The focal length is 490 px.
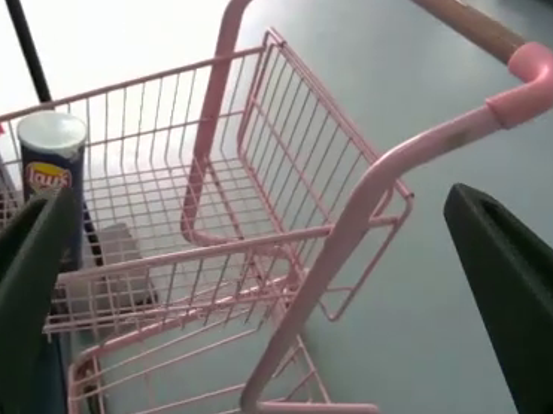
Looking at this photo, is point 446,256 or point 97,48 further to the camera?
point 97,48

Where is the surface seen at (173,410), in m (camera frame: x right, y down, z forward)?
(-0.228, 0.448, 1.037)

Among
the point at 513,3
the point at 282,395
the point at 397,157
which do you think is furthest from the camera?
the point at 513,3

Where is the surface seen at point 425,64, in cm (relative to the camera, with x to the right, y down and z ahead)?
(66.6, -64.8, 232.8)

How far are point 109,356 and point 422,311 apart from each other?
83.8cm

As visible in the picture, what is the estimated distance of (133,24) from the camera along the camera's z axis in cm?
234.6

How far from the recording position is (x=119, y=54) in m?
2.160

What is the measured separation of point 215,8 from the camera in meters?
2.559

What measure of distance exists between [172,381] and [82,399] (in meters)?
0.202

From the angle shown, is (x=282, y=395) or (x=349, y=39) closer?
(x=282, y=395)

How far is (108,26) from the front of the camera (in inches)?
90.84

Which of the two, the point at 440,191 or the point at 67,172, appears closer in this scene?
the point at 67,172

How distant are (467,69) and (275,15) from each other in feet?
3.199

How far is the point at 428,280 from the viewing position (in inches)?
57.03

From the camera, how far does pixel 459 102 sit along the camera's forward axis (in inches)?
84.08

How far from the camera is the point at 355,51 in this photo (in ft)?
7.751

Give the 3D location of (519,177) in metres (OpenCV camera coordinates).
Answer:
(0.836, -0.099, 1.810)

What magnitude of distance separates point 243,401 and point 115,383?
477mm

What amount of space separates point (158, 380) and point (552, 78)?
3.120ft

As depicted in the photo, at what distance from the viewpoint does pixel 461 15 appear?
20.74 inches

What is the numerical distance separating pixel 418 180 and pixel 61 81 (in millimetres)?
1482

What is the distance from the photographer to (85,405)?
0.961 meters

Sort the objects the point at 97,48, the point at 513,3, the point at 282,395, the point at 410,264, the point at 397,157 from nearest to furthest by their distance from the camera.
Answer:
the point at 397,157 < the point at 282,395 < the point at 410,264 < the point at 97,48 < the point at 513,3
